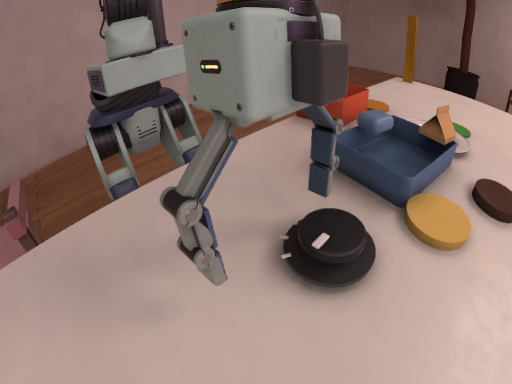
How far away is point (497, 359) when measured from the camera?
133 millimetres

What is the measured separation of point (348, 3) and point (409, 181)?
754.6 centimetres

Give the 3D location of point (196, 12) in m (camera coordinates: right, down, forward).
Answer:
(-0.847, -2.557, 3.044)

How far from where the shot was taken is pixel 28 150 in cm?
220.7

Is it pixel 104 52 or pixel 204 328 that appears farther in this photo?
pixel 104 52

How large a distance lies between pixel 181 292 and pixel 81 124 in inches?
129.02

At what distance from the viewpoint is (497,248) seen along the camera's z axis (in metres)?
0.239

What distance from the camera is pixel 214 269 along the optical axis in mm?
181

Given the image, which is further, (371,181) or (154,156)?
(154,156)

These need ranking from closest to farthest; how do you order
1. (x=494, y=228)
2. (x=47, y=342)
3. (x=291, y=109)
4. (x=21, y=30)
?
(x=291, y=109) → (x=47, y=342) → (x=494, y=228) → (x=21, y=30)

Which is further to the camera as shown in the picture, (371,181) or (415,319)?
(371,181)

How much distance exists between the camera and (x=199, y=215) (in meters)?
0.149

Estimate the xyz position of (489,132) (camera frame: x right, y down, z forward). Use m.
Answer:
(0.717, -0.183, 0.559)

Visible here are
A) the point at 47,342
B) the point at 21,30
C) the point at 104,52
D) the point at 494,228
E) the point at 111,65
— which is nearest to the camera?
the point at 47,342

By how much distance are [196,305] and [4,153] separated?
3361 millimetres

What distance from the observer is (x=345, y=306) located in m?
0.219

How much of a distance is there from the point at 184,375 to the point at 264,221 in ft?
0.661

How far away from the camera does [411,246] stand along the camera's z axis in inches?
10.55

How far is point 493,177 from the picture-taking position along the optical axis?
1.214ft

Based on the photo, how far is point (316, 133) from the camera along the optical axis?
0.247m

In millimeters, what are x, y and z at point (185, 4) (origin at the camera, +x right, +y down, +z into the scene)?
(-974, -2591, 2870)

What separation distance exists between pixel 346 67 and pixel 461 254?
273 mm

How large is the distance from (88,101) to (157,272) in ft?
10.587
